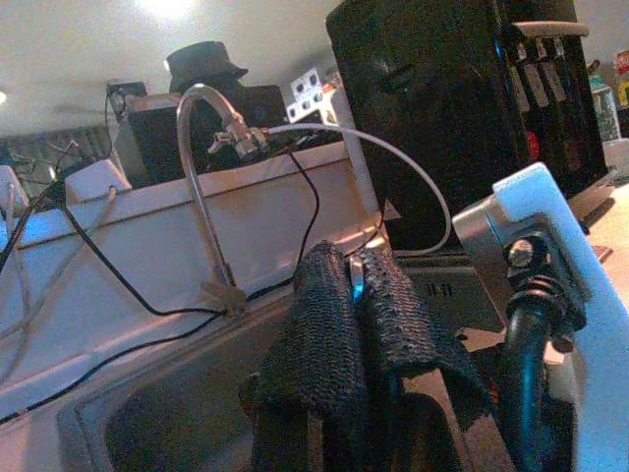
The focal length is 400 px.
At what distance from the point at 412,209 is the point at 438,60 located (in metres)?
0.230

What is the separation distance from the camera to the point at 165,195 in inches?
23.47

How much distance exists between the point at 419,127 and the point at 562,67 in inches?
10.03

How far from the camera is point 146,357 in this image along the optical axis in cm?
56.3

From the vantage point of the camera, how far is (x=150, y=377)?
0.502 m

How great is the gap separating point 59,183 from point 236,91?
1.168ft

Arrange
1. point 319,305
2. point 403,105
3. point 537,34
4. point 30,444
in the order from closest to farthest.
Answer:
point 319,305 < point 30,444 < point 537,34 < point 403,105

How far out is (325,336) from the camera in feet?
0.212

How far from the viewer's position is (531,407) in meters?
0.075

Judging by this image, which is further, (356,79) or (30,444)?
(356,79)

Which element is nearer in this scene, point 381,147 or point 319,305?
point 319,305

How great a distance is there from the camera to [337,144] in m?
0.815

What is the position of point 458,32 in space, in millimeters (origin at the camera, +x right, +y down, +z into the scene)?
(186, -277, 531)

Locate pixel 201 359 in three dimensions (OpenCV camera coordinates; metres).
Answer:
(-0.163, 0.167, 0.545)

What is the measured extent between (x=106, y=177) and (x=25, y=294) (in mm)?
180

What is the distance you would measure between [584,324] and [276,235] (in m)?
0.658

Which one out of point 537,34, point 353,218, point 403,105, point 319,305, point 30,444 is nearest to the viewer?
point 319,305

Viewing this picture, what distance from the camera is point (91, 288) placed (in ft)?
1.810

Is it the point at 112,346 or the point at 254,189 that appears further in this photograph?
the point at 254,189

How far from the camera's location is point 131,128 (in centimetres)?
68.2

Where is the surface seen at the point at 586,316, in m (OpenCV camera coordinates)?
(0.068, 0.020, 0.102)

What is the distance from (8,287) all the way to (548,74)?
811mm

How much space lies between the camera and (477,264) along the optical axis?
4.84 inches
